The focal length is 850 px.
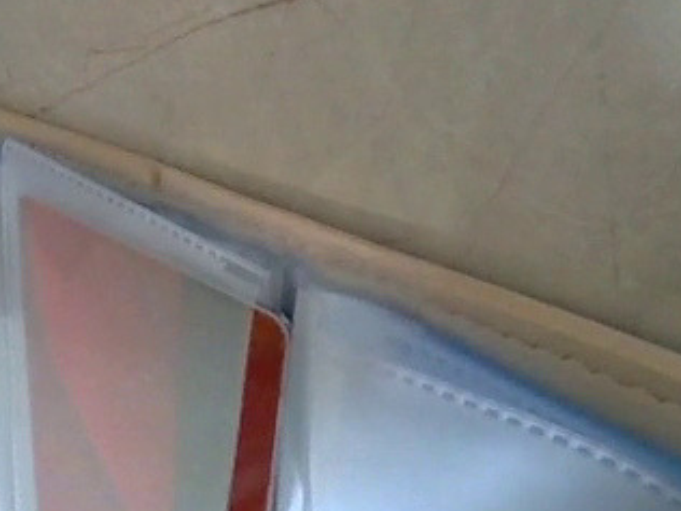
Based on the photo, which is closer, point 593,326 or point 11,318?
point 593,326

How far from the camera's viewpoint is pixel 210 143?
10.7 centimetres

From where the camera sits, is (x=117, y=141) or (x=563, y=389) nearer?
(x=563, y=389)

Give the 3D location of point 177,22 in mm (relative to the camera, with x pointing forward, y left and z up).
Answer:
(105, 20, 28)

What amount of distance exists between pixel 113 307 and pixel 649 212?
8.2cm

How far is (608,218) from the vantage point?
0.078 metres

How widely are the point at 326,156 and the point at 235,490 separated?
5.3 cm

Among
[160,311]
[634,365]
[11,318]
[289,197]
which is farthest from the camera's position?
[11,318]

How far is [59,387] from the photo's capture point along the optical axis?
0.149m

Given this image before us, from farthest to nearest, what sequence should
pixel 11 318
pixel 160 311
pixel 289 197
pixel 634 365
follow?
pixel 11 318 → pixel 160 311 → pixel 289 197 → pixel 634 365

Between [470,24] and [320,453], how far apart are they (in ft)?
0.176

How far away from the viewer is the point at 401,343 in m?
0.094

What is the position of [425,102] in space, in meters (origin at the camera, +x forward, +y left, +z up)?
(0.086, -0.008, 0.015)

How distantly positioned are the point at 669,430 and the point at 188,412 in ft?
0.227

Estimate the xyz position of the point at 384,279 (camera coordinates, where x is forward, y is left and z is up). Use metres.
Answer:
(0.095, -0.005, -0.003)

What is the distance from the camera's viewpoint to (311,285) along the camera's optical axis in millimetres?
102

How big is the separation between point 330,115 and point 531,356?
0.033 m

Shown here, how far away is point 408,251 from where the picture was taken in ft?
0.303

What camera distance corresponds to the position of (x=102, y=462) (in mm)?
146

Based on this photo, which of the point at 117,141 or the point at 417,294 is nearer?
the point at 417,294

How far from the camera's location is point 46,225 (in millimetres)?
136

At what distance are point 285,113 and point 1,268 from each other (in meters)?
0.080

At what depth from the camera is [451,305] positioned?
9.0 cm
